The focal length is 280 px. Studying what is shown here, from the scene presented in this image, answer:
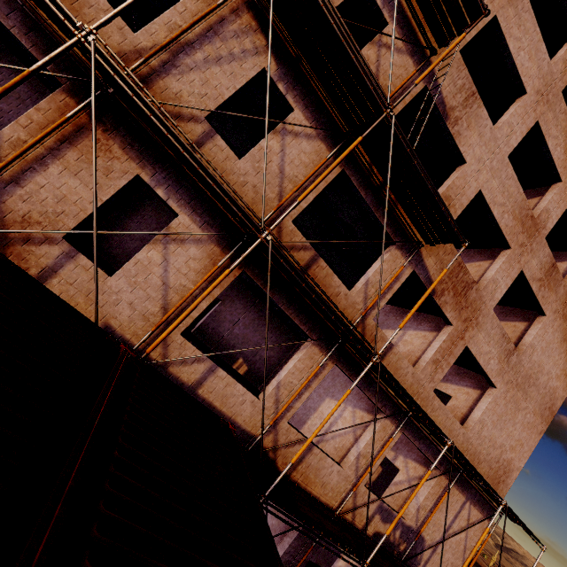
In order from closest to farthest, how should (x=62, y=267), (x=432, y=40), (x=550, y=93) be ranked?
(x=62, y=267), (x=432, y=40), (x=550, y=93)

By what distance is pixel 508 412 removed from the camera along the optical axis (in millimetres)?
12000

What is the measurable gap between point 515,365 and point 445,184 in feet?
27.1

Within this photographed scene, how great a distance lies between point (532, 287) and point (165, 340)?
552 inches

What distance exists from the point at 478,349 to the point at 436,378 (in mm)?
2295

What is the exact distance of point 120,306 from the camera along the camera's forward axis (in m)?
6.28

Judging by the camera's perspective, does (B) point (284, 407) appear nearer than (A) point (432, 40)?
Yes

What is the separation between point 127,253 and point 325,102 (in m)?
10.7

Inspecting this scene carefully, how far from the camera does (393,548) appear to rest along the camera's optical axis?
1028cm

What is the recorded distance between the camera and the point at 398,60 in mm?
8234

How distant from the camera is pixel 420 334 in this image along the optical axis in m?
11.5

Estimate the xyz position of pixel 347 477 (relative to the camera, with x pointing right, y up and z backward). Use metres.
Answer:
(2.07, -6.28, -9.16)

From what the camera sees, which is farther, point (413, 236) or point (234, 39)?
point (413, 236)

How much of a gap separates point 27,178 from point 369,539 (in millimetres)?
14146

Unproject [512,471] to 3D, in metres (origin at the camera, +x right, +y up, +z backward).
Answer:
(10.14, -8.34, -12.55)

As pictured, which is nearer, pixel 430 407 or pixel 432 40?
pixel 432 40

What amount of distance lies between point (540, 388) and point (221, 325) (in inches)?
600

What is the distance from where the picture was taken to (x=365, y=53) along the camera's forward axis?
783cm

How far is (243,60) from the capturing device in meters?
6.69

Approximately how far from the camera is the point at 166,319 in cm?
641

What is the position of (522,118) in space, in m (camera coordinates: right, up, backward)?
(8.78, 6.07, -10.42)

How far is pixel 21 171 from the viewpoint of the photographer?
5.43 meters

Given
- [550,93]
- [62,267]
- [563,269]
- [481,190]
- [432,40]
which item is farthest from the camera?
[563,269]
